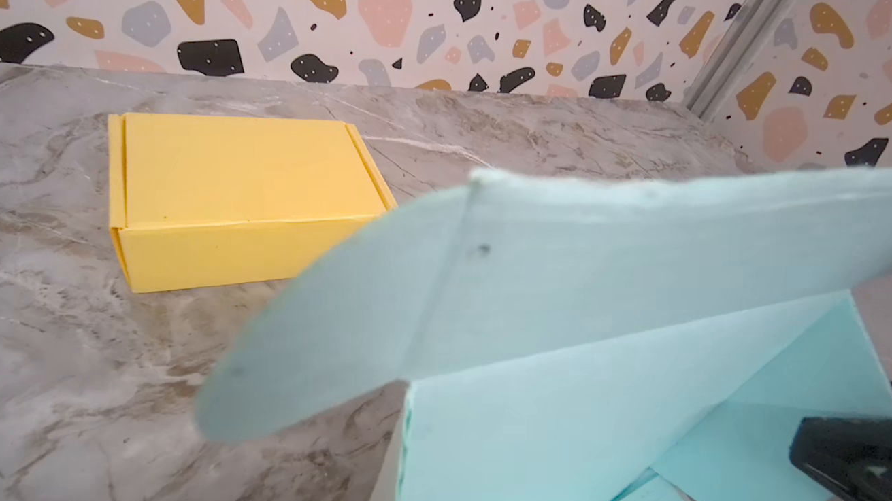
Pulling the yellow box at pixel (233, 196) toward the side edge of the photo it's farthest from: left or right?
=> right
In a selfie-style mirrored version of this photo, is the yellow box at pixel (233, 196) on the right side?
=> yes
